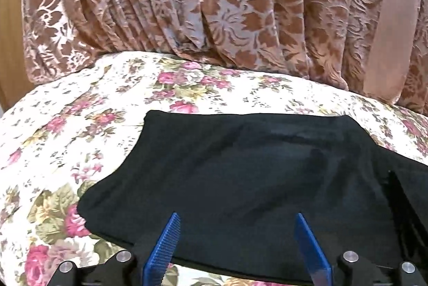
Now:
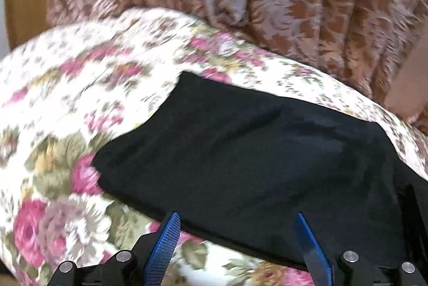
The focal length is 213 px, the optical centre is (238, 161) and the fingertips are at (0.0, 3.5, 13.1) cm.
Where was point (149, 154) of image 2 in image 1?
[127, 191]
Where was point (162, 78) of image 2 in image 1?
[135, 120]
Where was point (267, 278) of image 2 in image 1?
out of view
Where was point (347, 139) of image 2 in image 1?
[315, 141]
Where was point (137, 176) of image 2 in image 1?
[118, 214]
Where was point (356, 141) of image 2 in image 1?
[324, 141]
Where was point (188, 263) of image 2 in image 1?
[162, 285]
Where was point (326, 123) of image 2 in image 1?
[291, 130]
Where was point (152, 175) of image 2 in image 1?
[131, 210]
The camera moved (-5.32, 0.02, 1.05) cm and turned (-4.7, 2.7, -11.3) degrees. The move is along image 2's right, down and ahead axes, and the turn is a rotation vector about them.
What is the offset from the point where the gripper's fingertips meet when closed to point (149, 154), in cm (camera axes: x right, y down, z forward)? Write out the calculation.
In image 1: (127, 191)
Lens distortion: too large to triangulate
Depth: about 18.7 cm
Right of the camera: about -8.3 cm
Down from the camera: about -0.7 cm
Offset = (right, down, depth) - fingertips = (-8.3, -0.7, 18.7) - (0.0, 3.5, 13.1) = (-8.3, -4.2, 5.6) cm
Would the fingertips close on that exact spot? no
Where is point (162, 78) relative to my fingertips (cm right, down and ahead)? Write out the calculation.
In image 1: (135, 120)
Lens distortion: too large to triangulate
Depth: about 30.4 cm
Right of the camera: about -12.1 cm
Down from the camera: about -13.3 cm
Offset = (right, down, depth) - fingertips = (-12.1, -13.3, 30.4) - (0.0, 3.5, 13.1) = (-12.1, -16.8, 17.3) cm
Would the fingertips close on that exact spot? no
